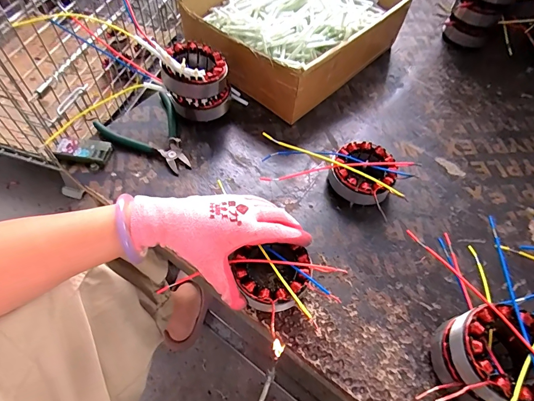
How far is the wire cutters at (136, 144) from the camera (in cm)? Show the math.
Opposite edges: (157, 92), (191, 167)
True size ≈ 11.5 cm
Size in pixels = √((191 - 157)² + (167 - 92)²) = 82 px
Focal length ≈ 340 px
Depth = focal length × true size / size in pixels = 340 × 11.5 / 82 = 47.7 cm
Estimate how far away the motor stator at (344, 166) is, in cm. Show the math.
Opposite edges: (261, 133), (405, 195)
True size ≈ 21.1 cm
Size in pixels = √((405 - 261)² + (195 - 133)²) = 157 px
Depth = focal length × true size / size in pixels = 340 × 21.1 / 157 = 45.7 cm
